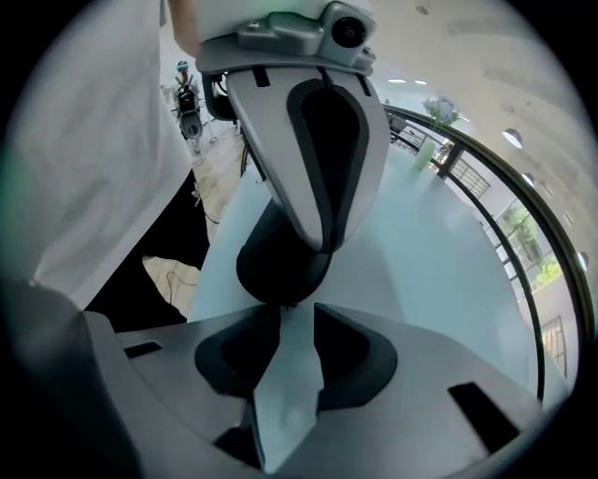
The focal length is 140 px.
### What's the camera depth reading for point 297,226 in centimeters? Spell it out.
eight centimetres

### How far apart are point 400,276 and point 293,366 in real space, point to point in centimeters? Spell it out.
fifteen centimetres

### How far is point 345,166 from me, looking through this camera in centimeters? Spell it out.
eight centimetres

### What is the distance between the camera and point 291,153 in centimeters? Spell it out.
seven centimetres

### point 218,238 vs point 293,366, which is further away
point 218,238

### Looking at this photo, what's the depth of point 300,126 in centimeters? Spell it out.
seven centimetres

### How far is point 400,276 from me, looking through this camera in centimeters? Spell it out.
fifteen centimetres

